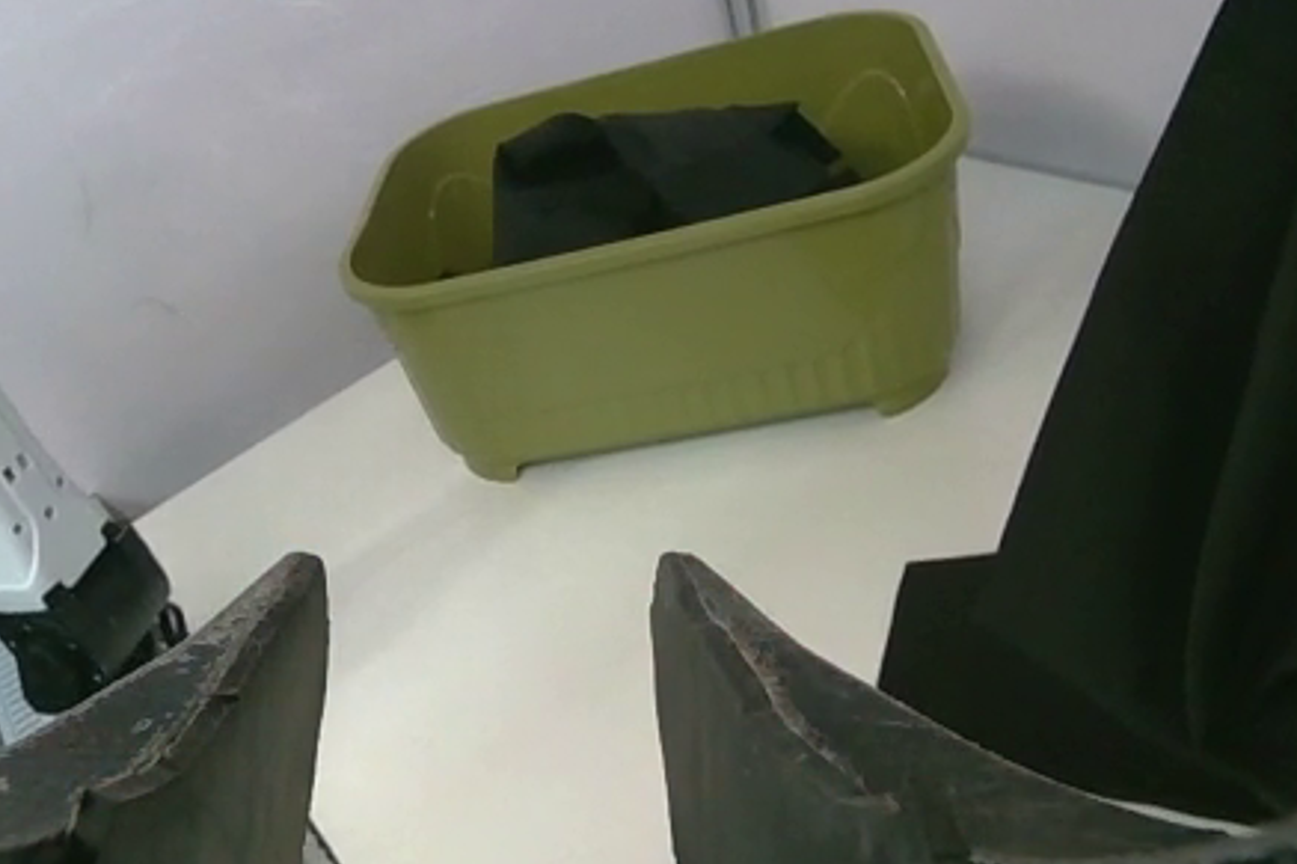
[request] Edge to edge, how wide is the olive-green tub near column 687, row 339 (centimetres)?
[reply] 34.5 cm
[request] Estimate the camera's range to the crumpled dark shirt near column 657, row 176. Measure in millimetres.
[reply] 664 mm
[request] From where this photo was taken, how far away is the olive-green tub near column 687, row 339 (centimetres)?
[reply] 68.1 cm
